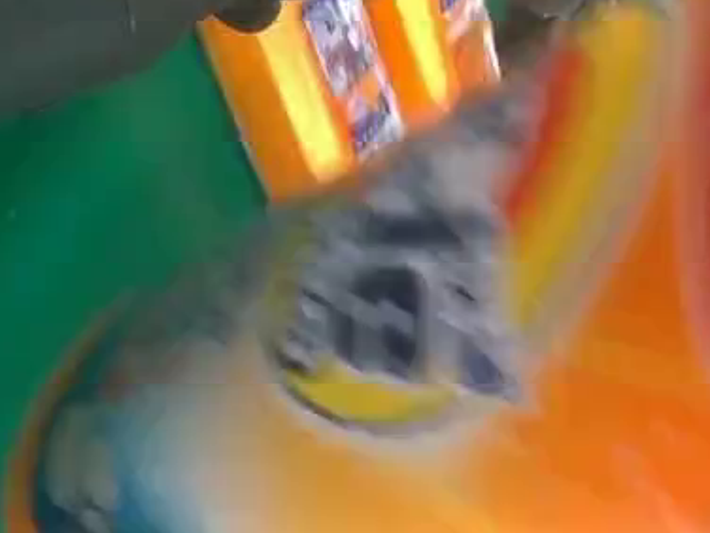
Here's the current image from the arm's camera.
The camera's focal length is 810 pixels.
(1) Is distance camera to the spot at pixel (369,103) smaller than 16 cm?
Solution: no
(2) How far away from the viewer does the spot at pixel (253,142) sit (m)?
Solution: 0.350 m
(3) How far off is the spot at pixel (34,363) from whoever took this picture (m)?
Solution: 0.299 m
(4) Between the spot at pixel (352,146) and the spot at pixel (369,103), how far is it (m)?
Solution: 0.023 m
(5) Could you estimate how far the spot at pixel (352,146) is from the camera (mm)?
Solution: 357 mm
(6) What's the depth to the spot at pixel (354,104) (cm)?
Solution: 35.3 cm
